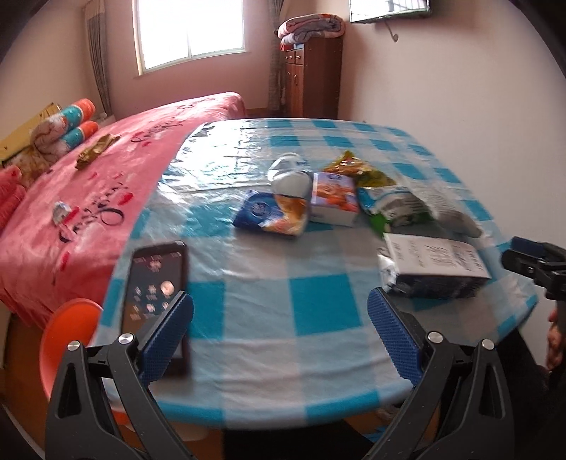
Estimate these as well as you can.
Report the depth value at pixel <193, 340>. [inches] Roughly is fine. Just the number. 6
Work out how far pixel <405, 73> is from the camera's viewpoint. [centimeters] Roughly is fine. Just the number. 68
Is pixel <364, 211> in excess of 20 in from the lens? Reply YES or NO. NO
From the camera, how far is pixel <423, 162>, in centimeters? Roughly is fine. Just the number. 38
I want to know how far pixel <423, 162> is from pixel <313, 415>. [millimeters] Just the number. 488
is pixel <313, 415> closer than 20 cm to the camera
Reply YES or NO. YES
